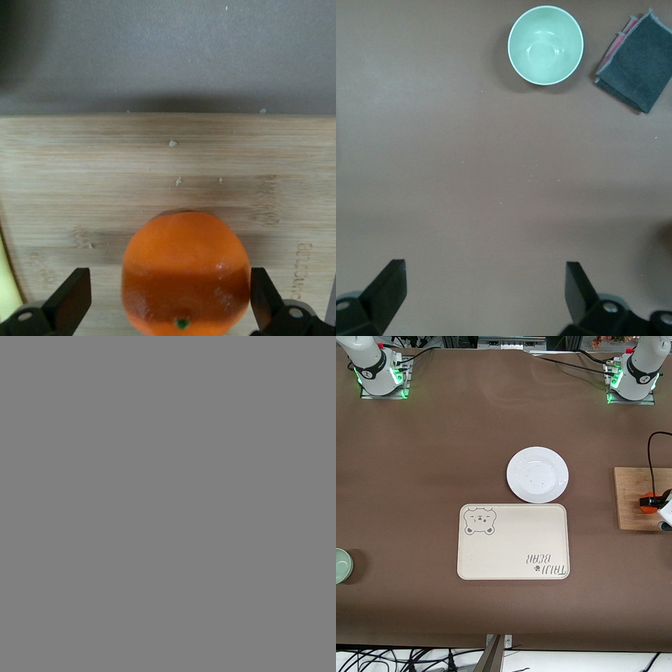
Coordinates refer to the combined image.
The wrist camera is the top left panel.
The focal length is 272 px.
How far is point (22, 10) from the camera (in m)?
0.15
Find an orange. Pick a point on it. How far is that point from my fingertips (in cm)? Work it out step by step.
Where the fingertips would meet: pixel (171, 273), depth ≈ 16.4 cm
Orange: pixel (186, 269), depth ≈ 13.2 cm
Forward = object depth − fingertip depth = 13.2 − 16.4 = -3.2 cm
Right of the fingertips ≈ 0.9 cm
Down from the fingertips ≈ -1.4 cm
Straight-line distance = √(forward² + right² + down²) = √((-3.2)² + 0.9² + (-1.4)²) = 3.6 cm
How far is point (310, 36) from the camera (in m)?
0.15
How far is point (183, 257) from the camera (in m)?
0.13
